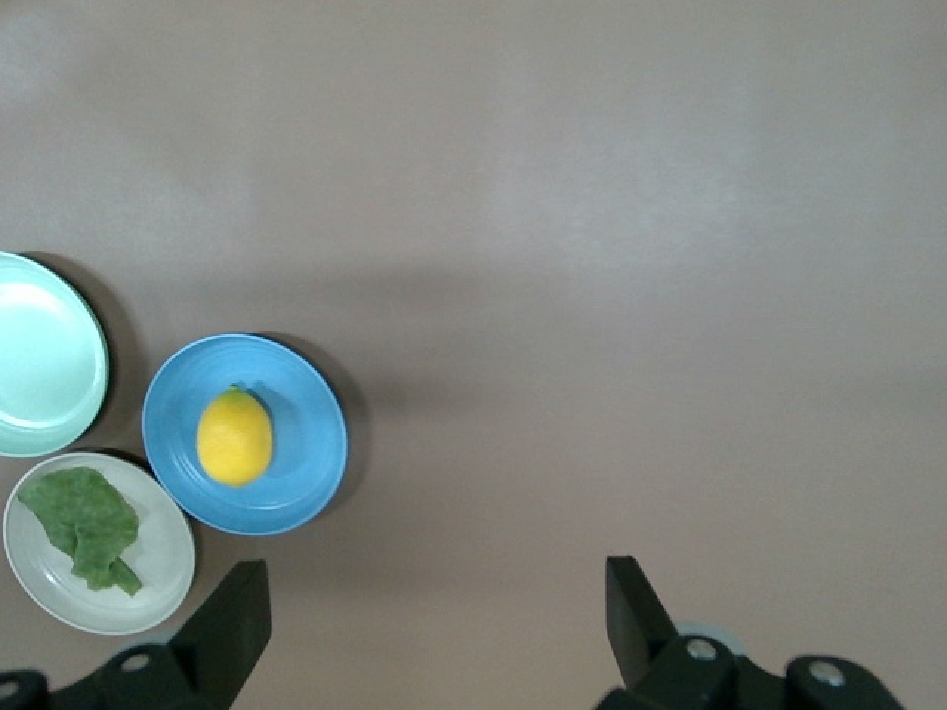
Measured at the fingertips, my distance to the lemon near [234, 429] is 15.2 in.
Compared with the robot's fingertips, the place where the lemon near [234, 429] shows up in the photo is higher.
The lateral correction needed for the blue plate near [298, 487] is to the left.
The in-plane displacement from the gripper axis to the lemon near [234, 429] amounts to 7.7 in left and 1.6 in down.
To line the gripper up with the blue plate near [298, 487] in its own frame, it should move 6.3 in left and 4.4 in down.
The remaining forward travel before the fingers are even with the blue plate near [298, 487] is 15.0 in.
